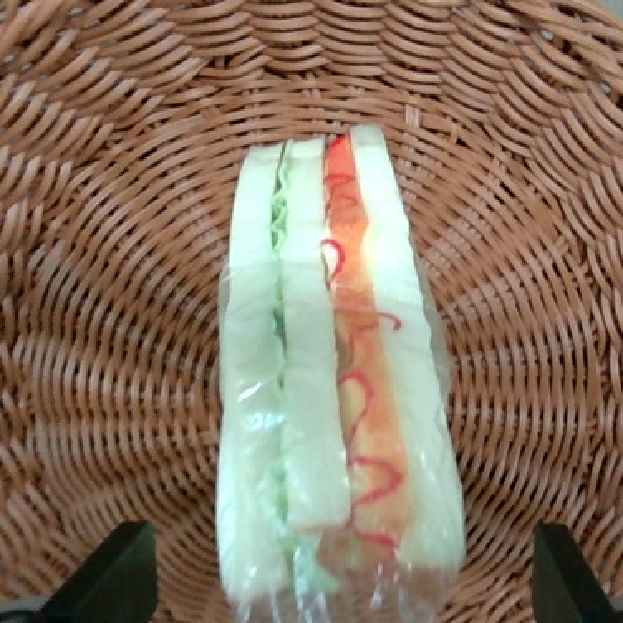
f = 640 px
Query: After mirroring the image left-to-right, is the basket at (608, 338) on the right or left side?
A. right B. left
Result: B
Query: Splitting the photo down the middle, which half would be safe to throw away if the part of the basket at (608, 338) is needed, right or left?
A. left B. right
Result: A
